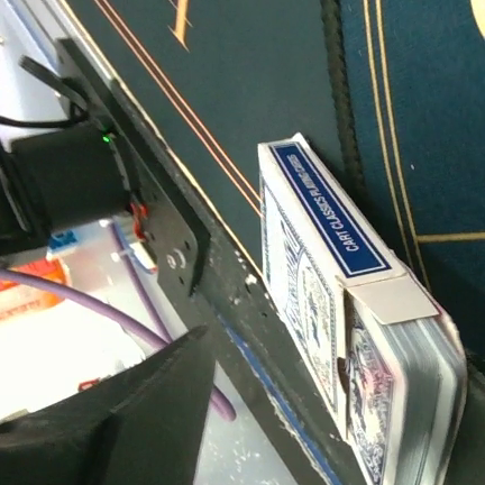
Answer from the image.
how far sideways is the blue-and-white playing-card box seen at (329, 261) from the tool tip -> Maybe 5 millimetres to the right.
Distance from the jaw tips to the blue-and-white playing-card box along the approach axis? -> Approx. 7 millimetres.
